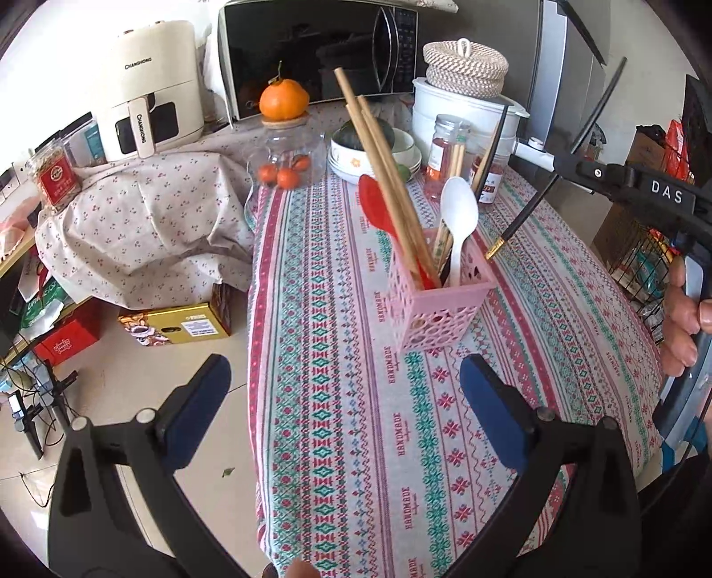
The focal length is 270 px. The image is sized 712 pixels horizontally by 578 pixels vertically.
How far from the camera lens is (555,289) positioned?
311 millimetres

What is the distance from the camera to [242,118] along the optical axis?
1.380 feet

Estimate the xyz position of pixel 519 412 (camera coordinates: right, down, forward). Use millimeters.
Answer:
(55, 42, 66)

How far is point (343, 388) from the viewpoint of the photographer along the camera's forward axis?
0.241m

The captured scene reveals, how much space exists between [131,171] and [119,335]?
0.506 meters

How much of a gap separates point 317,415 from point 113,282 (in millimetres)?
522

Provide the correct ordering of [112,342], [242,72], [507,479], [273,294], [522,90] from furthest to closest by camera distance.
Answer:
[112,342], [522,90], [242,72], [273,294], [507,479]

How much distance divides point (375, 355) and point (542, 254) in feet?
1.082

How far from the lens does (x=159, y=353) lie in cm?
57.7

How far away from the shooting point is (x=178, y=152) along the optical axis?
1.366 feet

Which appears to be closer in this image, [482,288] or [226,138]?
[482,288]

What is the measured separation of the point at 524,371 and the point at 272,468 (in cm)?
27.0

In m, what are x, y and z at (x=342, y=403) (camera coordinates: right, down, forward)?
(-0.002, 0.113, 0.231)

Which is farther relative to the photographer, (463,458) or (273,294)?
(273,294)

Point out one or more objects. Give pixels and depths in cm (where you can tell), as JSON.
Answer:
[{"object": "pink perforated basket", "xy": [438, 307], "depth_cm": 20.9}, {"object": "green squash", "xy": [359, 135]}, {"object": "red spoon", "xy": [376, 209], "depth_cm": 19.2}, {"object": "wire rack", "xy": [645, 262]}, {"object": "orange", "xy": [284, 101], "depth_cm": 34.9}, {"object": "microwave", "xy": [321, 54], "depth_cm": 40.6}]

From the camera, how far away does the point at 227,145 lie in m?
0.465

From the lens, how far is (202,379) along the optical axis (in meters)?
0.084

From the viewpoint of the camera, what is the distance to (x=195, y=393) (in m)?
0.077
